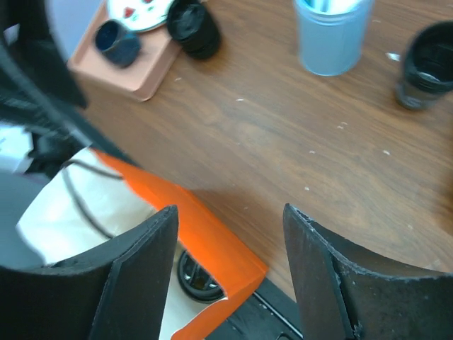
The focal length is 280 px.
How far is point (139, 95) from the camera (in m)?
0.591
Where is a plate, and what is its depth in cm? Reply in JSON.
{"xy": [142, 15], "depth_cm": 62.3}
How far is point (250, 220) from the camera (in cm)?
49.6
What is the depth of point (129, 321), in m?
0.079
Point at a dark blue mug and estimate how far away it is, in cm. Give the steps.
Position in the image: (118, 44)
Edge pixels: (98, 30), (136, 57)
Span in the image = sqrt((136 - 98)^2 + (57 - 30)^2) = 47 px
True span: about 9.3 cm
Depth = focal length * true span / span in the image = 280 * 9.3 / 47 = 55.4 cm
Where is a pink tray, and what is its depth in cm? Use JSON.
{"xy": [137, 81], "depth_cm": 60.3}
